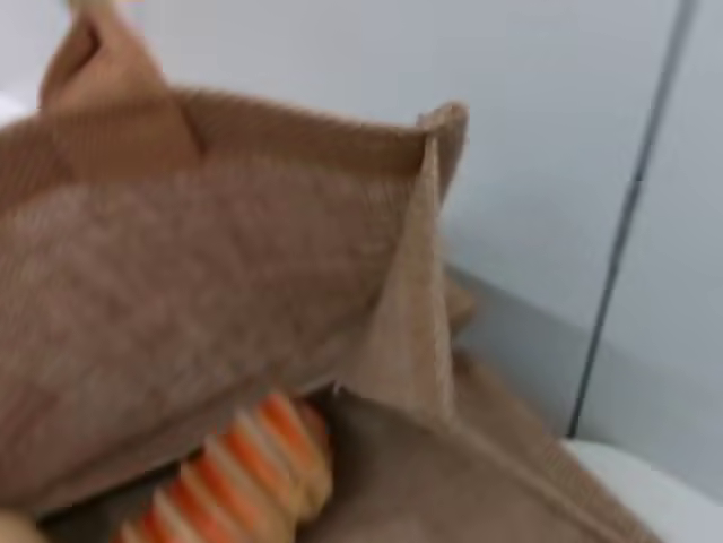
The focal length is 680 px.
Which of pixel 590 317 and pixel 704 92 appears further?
pixel 590 317

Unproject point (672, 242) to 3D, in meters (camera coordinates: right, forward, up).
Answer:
(0.138, 0.313, 0.014)

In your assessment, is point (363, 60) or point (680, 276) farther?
point (363, 60)

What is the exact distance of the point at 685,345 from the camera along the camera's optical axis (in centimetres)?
33.2

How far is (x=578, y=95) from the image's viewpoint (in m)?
0.316

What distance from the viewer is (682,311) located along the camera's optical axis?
0.325 meters

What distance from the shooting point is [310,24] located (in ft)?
1.373

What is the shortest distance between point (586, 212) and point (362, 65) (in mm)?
157

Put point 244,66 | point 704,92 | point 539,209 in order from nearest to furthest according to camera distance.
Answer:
point 704,92 < point 539,209 < point 244,66

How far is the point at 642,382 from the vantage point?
0.361 meters

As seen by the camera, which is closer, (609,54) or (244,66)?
(609,54)

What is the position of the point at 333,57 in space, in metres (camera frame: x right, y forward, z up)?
(-0.021, 0.416, 0.131)

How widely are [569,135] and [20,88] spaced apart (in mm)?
654

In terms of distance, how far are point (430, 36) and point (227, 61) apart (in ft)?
0.616

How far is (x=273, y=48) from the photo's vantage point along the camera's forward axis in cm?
45.0

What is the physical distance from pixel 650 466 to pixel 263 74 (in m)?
0.343

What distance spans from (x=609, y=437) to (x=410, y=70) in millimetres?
235

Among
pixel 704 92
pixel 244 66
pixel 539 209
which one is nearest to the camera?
pixel 704 92

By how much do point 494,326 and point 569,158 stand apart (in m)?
0.123

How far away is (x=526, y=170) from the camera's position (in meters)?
0.353

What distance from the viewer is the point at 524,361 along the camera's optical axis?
41.2 centimetres

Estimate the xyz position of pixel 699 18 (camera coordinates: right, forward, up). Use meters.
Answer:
(0.128, 0.267, 0.099)

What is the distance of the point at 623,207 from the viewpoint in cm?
32.6
